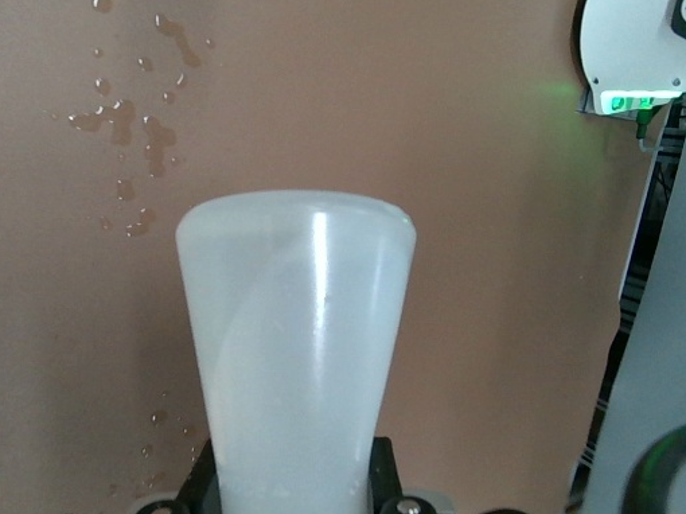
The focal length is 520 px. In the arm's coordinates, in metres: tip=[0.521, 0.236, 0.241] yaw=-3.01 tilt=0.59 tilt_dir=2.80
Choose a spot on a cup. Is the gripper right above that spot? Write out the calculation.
Cup: at (295, 273)
Where the gripper would land: (129, 249)
Gap right in the image ~ -0.010 m (as if seen from straight overhead; perspective puts the point's pixel right of the landing spot)
Gap up in the image ~ 0.074 m (as if seen from straight overhead; perspective puts the point's pixel below the landing spot)
Image right, in the arm's axes = (cos(yaw), sin(yaw)) = (cos(-3.01), sin(-3.01)) = (-0.991, -0.131)
Image up, in the arm's axes = (-sin(yaw), cos(yaw)) = (0.131, -0.991)
Move = gap right * image right + gap up * image up = -0.010 * (-0.991, -0.131) + 0.074 * (0.131, -0.991) = (0.020, -0.072) m
Goal = tip + move = (0.521, 0.236) + (0.020, -0.072) = (0.541, 0.164) m
Distance to move = sqrt(0.020**2 + (-0.072)**2) = 0.075 m
Lined up (within 0.02 m)? 0.075 >= 0.02, so no
